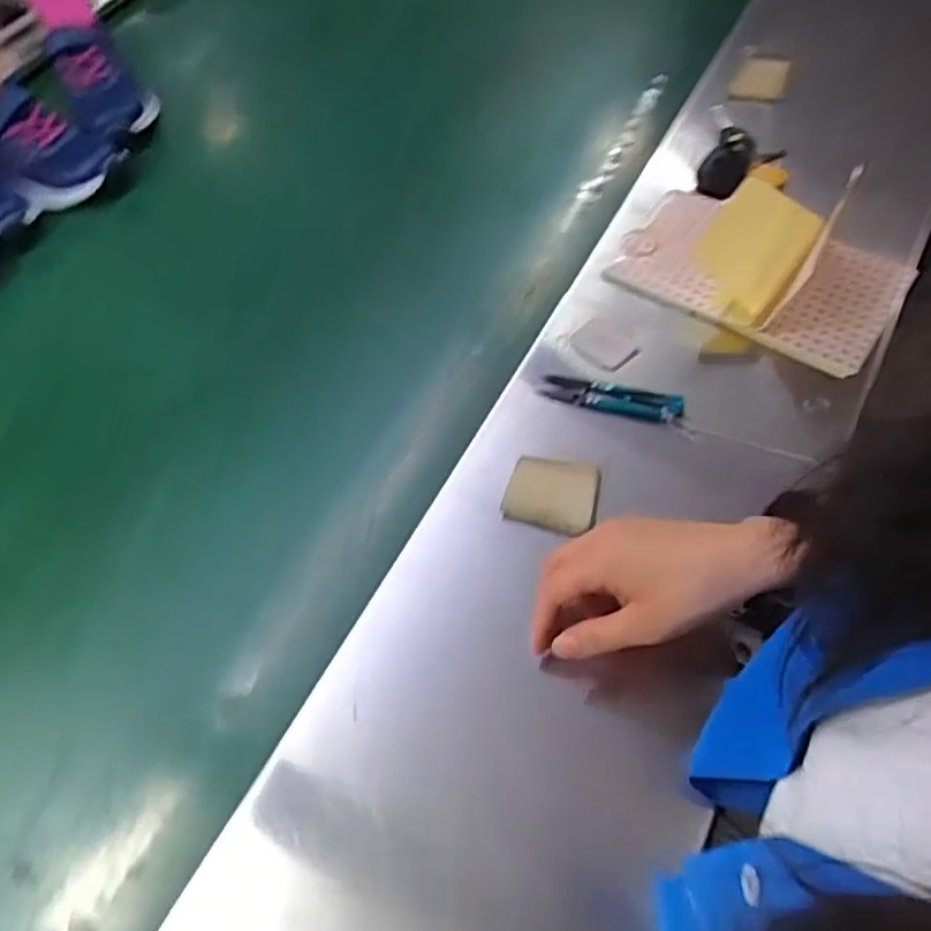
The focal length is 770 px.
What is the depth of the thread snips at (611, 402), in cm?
57.9
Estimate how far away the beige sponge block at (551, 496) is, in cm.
53.9
